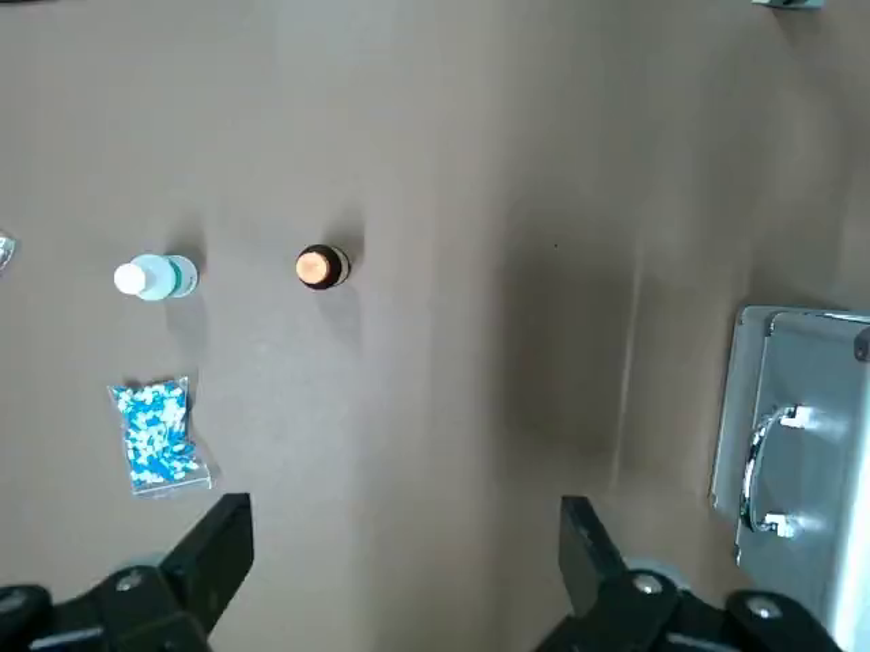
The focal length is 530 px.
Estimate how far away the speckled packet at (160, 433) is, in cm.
63.0
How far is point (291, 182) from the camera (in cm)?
57.9
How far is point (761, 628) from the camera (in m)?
0.08
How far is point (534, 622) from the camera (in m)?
0.65
